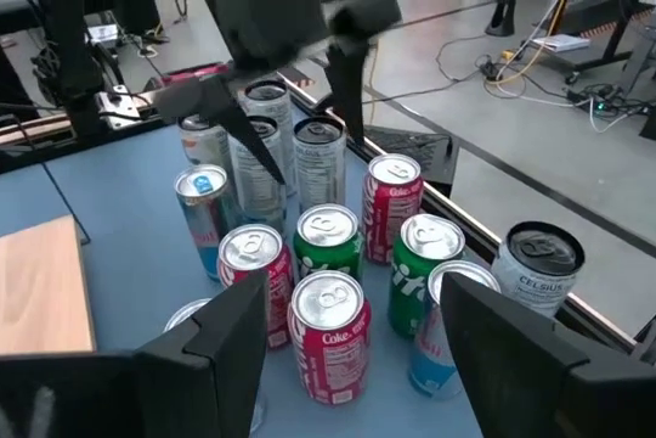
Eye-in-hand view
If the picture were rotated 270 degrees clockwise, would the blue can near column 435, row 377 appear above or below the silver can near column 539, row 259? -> below
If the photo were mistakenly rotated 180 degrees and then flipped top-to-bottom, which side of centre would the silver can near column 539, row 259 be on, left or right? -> left
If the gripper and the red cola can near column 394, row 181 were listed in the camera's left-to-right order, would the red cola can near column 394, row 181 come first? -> no
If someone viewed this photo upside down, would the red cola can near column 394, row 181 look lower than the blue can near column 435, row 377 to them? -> yes
